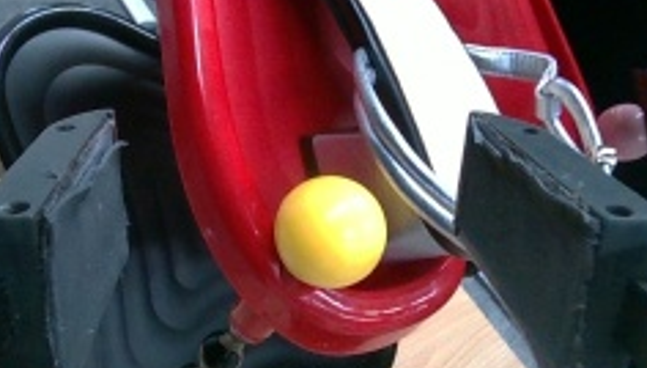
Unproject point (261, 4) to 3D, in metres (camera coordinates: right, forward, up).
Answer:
(-0.022, 0.208, 0.064)

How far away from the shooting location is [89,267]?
0.088m

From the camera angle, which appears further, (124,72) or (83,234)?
(124,72)

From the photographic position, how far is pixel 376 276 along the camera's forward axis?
200 mm

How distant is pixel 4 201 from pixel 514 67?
186 millimetres

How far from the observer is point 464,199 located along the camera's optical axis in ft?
0.368

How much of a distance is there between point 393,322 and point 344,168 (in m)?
0.052

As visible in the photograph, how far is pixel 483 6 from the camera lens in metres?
0.320

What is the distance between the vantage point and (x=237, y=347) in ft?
0.682

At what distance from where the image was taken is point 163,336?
37.4 centimetres

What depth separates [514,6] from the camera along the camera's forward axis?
0.349 meters

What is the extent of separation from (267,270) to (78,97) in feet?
0.777

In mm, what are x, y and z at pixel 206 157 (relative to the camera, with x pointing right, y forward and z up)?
(-35, 174, 8)

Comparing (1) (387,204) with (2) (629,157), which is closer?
(1) (387,204)

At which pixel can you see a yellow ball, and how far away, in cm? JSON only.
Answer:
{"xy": [330, 232], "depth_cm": 15.9}

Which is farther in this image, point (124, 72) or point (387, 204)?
point (124, 72)

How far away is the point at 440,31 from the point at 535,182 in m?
0.122

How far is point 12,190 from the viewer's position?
7.5 centimetres
